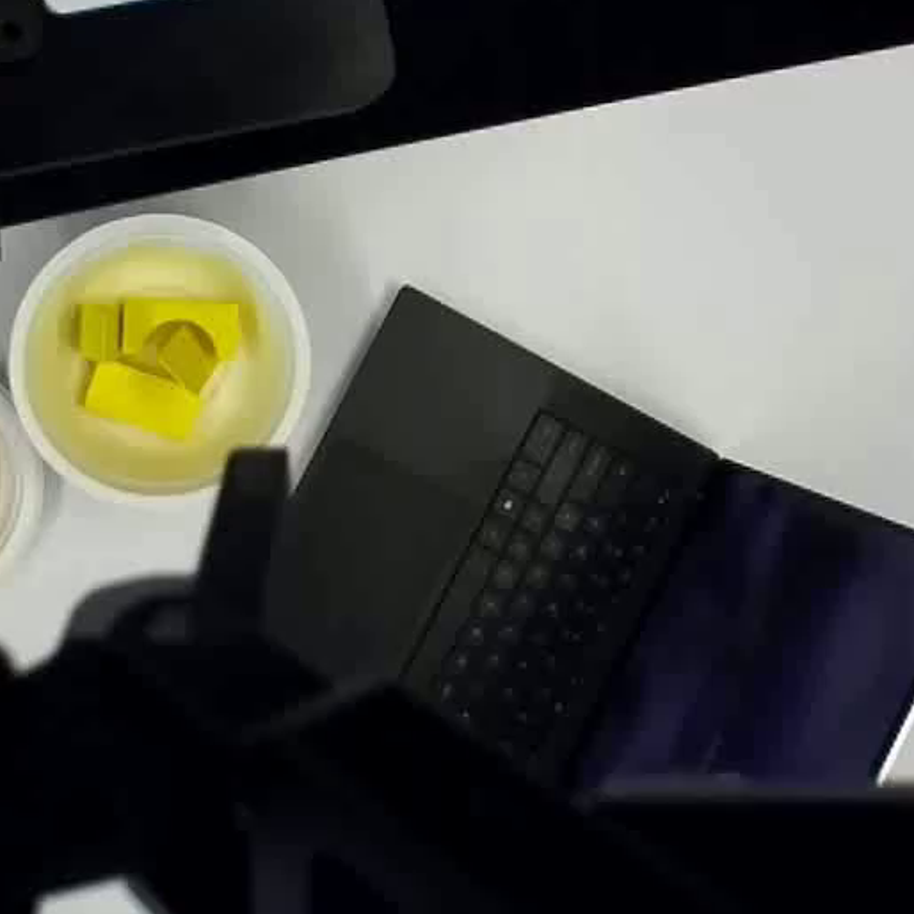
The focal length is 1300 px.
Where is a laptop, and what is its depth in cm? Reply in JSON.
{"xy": [657, 616], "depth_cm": 81.0}
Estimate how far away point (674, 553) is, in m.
0.82
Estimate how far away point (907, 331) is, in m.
0.85
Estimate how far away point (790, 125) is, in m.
0.82
